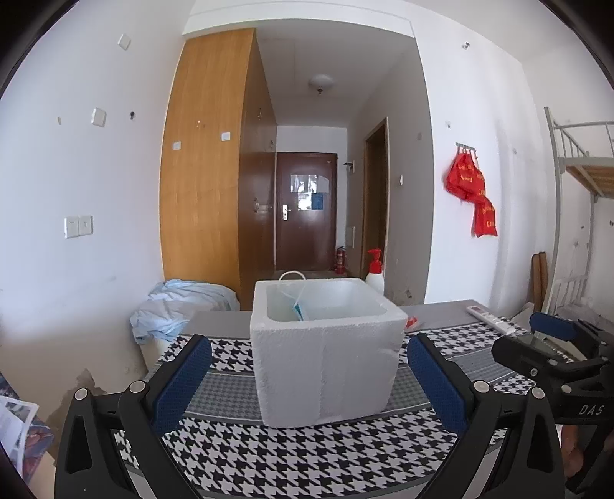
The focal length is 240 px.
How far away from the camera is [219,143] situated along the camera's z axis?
1.296m

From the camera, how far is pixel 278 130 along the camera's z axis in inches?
139.42

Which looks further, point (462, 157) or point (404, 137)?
point (404, 137)

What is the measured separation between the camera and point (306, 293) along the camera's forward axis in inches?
15.22

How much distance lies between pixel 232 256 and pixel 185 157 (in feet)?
2.483

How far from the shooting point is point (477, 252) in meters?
1.449

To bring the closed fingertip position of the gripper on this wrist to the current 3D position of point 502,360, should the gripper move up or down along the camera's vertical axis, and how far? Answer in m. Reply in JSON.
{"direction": "down", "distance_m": 0.025}

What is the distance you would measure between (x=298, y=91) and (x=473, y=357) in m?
3.083

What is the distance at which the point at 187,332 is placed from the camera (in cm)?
50.5

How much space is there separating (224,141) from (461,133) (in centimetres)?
165.9

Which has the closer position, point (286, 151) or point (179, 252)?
point (179, 252)

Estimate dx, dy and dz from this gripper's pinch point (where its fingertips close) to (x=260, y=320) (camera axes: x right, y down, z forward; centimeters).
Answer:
(-5.1, 2.1, 11.1)

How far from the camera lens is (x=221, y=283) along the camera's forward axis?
4.960 ft

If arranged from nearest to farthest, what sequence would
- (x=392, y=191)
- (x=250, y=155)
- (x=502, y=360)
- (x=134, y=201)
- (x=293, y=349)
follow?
1. (x=502, y=360)
2. (x=293, y=349)
3. (x=134, y=201)
4. (x=250, y=155)
5. (x=392, y=191)

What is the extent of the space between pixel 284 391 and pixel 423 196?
5.368 ft

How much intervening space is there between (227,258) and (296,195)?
2624 millimetres

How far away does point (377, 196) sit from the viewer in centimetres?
276.4

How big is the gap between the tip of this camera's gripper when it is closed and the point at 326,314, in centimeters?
27.1

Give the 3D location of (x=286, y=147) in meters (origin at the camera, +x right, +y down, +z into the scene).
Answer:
(-0.381, -2.022, 3.622)

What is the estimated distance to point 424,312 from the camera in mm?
631

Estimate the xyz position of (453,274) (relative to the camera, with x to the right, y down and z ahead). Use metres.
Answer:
(1.039, 0.052, 1.476)

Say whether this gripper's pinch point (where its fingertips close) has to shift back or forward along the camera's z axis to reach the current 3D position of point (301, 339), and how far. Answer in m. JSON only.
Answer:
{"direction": "forward", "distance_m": 0.101}

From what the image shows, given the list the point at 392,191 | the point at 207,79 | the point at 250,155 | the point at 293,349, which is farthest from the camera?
the point at 392,191

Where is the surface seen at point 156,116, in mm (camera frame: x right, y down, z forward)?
(-1013, -1008, 1089)

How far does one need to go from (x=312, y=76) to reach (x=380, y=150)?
4.048 ft

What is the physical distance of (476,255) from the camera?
1.454 meters

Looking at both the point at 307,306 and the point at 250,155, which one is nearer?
the point at 307,306
